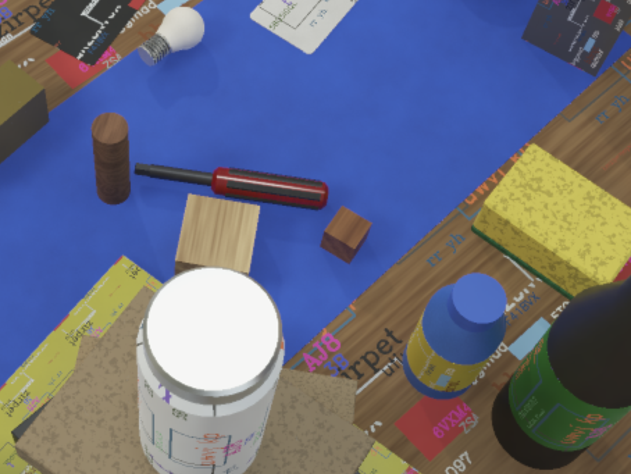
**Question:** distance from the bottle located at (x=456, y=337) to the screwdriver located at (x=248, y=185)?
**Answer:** 18.0cm

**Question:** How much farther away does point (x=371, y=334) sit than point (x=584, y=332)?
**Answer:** 15.4cm

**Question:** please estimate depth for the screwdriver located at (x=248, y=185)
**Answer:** 76.1cm

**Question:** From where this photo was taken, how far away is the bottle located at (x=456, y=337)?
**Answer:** 66.3cm

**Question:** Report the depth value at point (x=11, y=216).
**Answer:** 75.1cm

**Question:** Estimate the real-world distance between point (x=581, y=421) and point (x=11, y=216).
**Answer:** 37.2cm

